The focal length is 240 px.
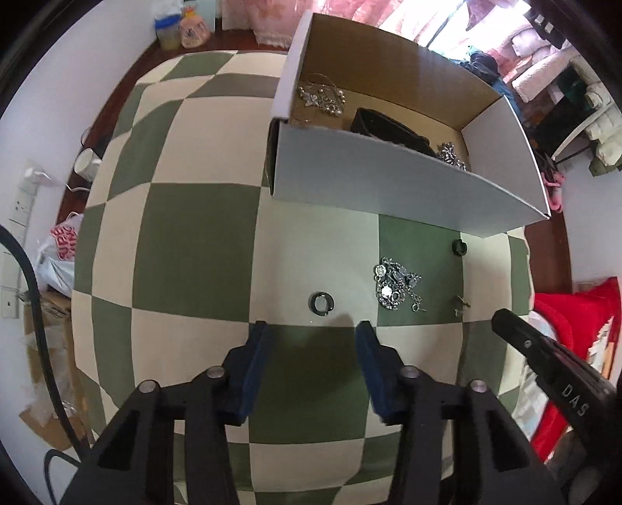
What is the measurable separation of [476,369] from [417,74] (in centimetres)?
24.5

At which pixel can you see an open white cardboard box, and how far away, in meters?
[389,183], 0.106 meters

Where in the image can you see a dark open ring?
(321,304)

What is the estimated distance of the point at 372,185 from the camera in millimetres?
111

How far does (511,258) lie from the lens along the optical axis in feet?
0.568

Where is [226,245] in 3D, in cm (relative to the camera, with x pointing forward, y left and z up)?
(12.8, 4.9, 1.1)

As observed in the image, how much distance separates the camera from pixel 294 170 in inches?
4.04

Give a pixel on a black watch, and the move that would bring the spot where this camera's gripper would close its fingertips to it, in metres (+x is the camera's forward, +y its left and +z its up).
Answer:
(389, 128), offset (0.015, -0.056, 0.133)

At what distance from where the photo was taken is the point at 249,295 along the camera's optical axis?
127mm

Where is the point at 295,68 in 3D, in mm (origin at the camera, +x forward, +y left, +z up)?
(73, 7, 81)

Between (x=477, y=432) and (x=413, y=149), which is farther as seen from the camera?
(x=413, y=149)

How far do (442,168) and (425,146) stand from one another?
78 millimetres

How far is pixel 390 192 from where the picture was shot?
0.378ft

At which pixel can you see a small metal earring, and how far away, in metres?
[462, 303], 0.153 metres

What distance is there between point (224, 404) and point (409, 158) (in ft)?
0.365

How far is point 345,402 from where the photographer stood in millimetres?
129

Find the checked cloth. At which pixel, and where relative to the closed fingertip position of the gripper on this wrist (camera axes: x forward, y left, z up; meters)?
(194, 241), offset (-0.005, 0.067, 0.048)

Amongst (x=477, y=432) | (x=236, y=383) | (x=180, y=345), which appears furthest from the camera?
(x=180, y=345)

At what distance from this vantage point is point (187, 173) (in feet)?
0.424

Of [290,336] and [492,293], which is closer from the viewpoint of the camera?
[290,336]

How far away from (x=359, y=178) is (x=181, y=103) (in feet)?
0.520

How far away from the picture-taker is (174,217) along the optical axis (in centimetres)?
12.5

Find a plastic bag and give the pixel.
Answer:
(58, 249)
